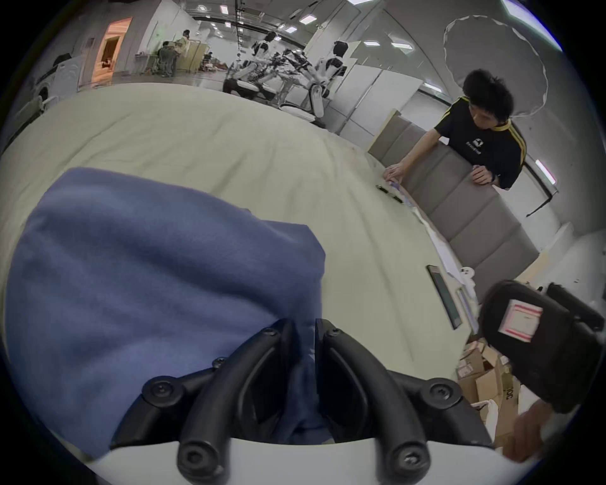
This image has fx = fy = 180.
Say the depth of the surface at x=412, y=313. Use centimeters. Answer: 21.9 centimeters
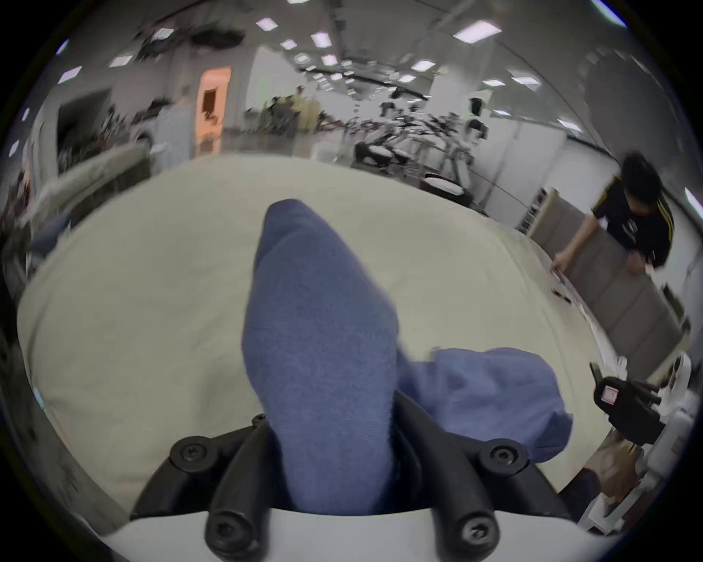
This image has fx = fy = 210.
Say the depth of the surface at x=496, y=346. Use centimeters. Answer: 27.1 centimeters
